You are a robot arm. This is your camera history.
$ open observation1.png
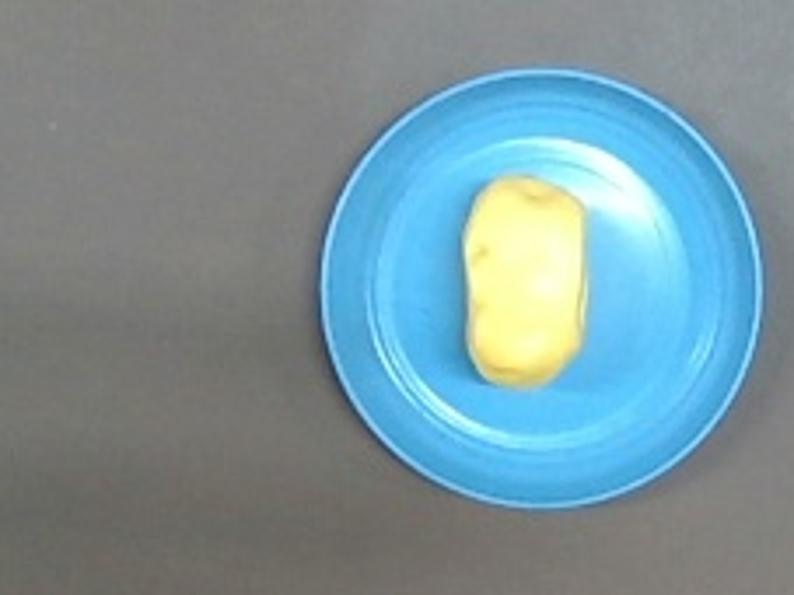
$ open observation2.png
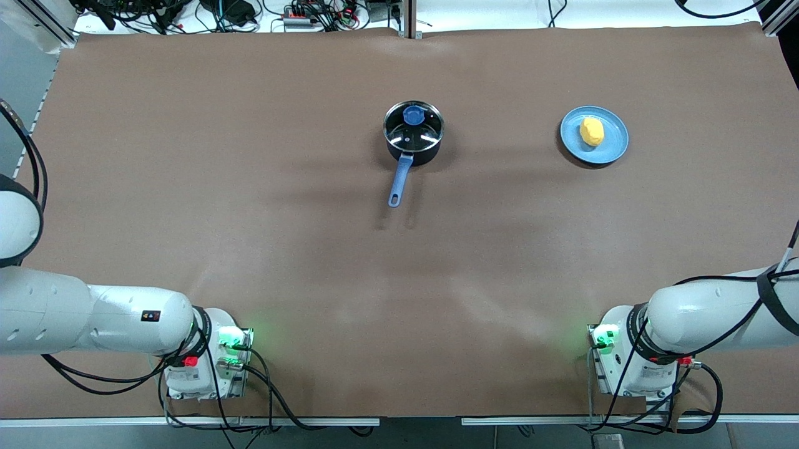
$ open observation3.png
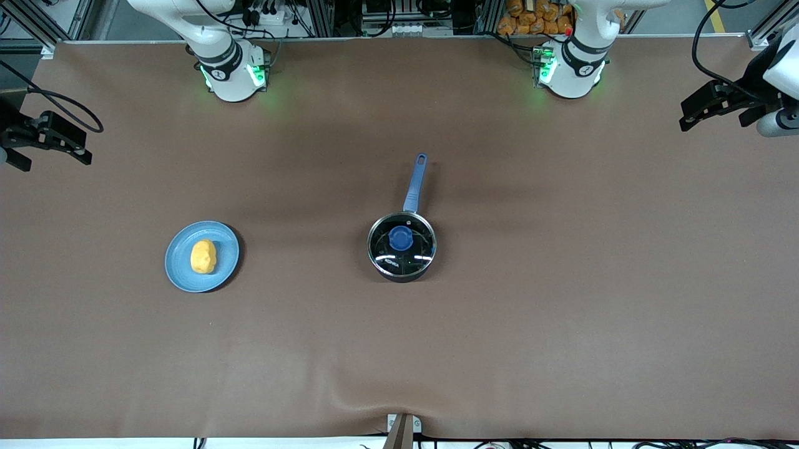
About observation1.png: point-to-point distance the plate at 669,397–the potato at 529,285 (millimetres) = 94
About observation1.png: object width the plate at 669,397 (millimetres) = 199
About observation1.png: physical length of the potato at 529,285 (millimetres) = 90
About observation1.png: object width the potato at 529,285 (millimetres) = 52
